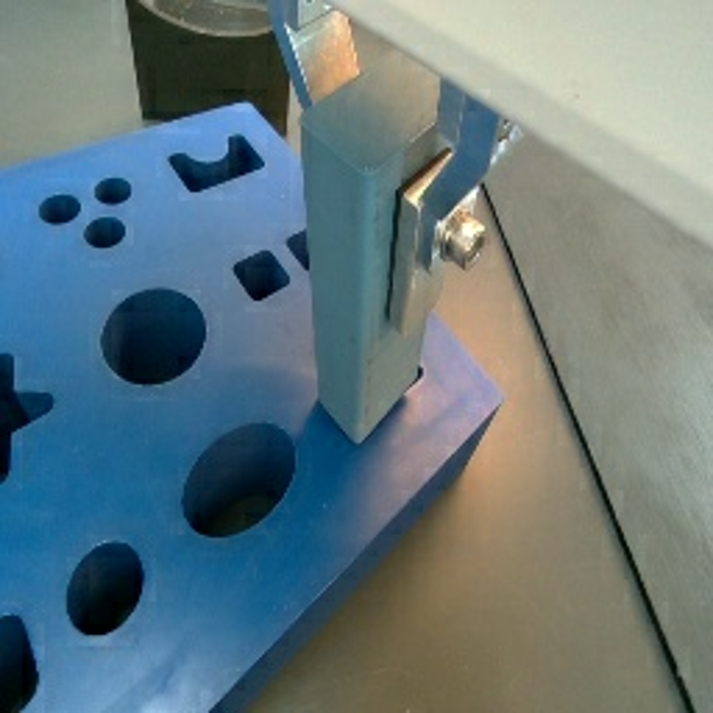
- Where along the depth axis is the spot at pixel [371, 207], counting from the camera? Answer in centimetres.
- Its depth is about 10.8 centimetres.
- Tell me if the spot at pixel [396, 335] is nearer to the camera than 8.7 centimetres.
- no
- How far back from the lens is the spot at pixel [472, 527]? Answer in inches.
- It's roughly 9.0 inches from the lens.
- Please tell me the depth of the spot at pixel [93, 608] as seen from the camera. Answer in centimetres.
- The spot at pixel [93, 608] sits about 15.4 centimetres away.
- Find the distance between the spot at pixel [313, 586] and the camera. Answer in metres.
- 0.152 metres or so.
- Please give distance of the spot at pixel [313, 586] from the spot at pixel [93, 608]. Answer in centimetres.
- About 7.9 centimetres, straight-line.
